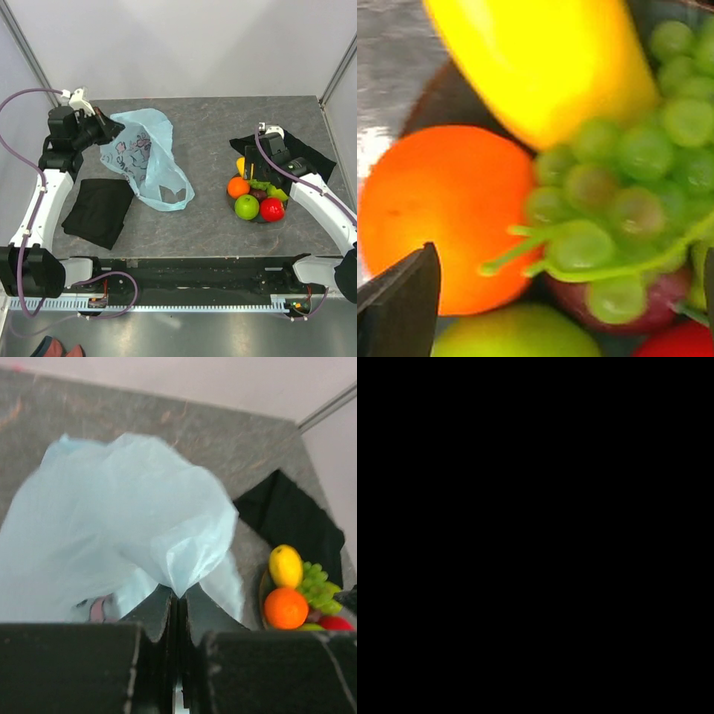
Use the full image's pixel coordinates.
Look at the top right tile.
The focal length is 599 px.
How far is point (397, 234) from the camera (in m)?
0.212
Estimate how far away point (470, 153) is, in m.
0.217
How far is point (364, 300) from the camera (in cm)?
10.8
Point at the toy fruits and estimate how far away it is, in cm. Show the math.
Pixel: (443, 215)
Edge pixels: (446, 125), (446, 315)
Span in pixels = 315 − 125 = 190 px
Physical span ≈ 7.1 cm
Depth = focal length × physical span / span in pixels = 599 × 7.1 / 190 = 22.4 cm
